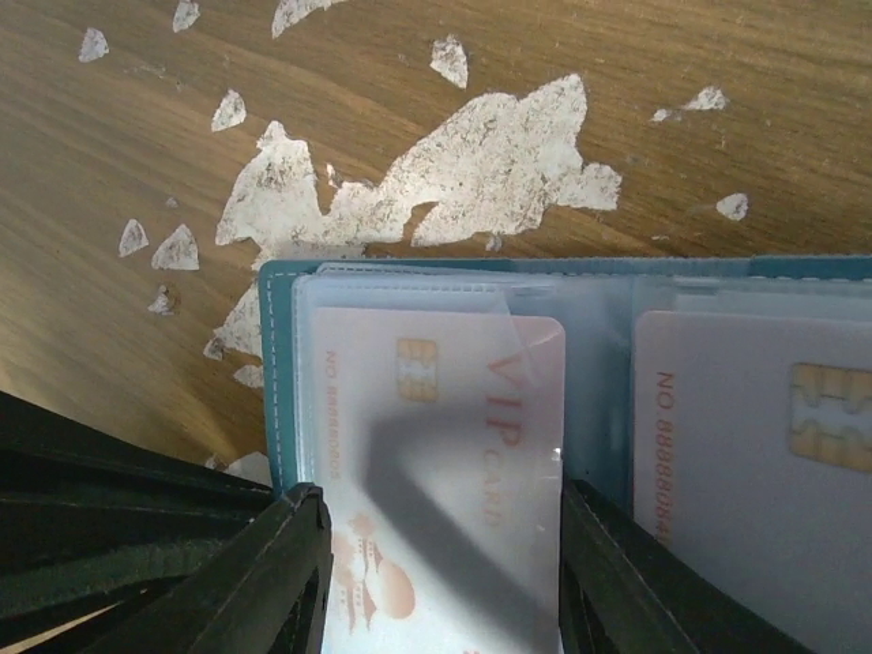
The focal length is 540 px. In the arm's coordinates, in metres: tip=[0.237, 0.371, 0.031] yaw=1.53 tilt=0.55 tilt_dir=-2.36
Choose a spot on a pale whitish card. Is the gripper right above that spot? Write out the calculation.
Pale whitish card: at (438, 408)
Going straight down, the gripper lands at: (442, 510)
Offset right in the image ≈ -0.001 m
Offset up in the image ≈ 0.019 m
Image right, in the arm's axes = (cos(yaw), sin(yaw)) = (cos(1.53), sin(1.53)) = (0.041, 0.999)
Image up, in the arm's axes = (-sin(yaw), cos(yaw)) = (-0.999, 0.041)
Move = offset right × image right + offset up × image up = -0.001 × (0.041, 0.999) + 0.019 × (-0.999, 0.041) = (-0.019, 0.000) m
Target = tip + move = (0.237, 0.371) + (-0.019, 0.000) = (0.218, 0.371) m
Distance to move = √((-0.019)² + 0.000²) = 0.019 m
Lined up (within 0.02 m)? 0.019 < 0.02, so yes
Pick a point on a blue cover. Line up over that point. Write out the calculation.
Blue cover: at (279, 273)
Going straight down, the gripper lands at: (442, 510)
Offset right in the image ≈ -0.040 m
Offset up in the image ≈ 0.043 m
Image right, in the arm's axes = (cos(yaw), sin(yaw)) = (cos(1.53), sin(1.53)) = (0.041, 0.999)
Image up, in the arm's axes = (-sin(yaw), cos(yaw)) = (-0.999, 0.041)
Move = offset right × image right + offset up × image up = -0.040 × (0.041, 0.999) + 0.043 × (-0.999, 0.041) = (-0.045, -0.038) m
Target = tip + move = (0.237, 0.371) + (-0.045, -0.038) = (0.192, 0.333) m
Distance to move = √((-0.045)² + (-0.038)²) = 0.059 m
Lined up to begin with (within 0.02 m)? 0.059 ≥ 0.02, so no
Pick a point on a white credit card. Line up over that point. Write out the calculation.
White credit card: at (752, 448)
Going straight down, the gripper lands at: (442, 510)
Offset right in the image ≈ 0.047 m
Offset up in the image ≈ 0.018 m
Image right, in the arm's axes = (cos(yaw), sin(yaw)) = (cos(1.53), sin(1.53)) = (0.041, 0.999)
Image up, in the arm's axes = (-sin(yaw), cos(yaw)) = (-0.999, 0.041)
Move = offset right × image right + offset up × image up = 0.047 × (0.041, 0.999) + 0.018 × (-0.999, 0.041) = (-0.016, 0.048) m
Target = tip + move = (0.237, 0.371) + (-0.016, 0.048) = (0.221, 0.419) m
Distance to move = √((-0.016)² + 0.048²) = 0.051 m
Lined up to begin with (within 0.02 m)? 0.051 ≥ 0.02, so no
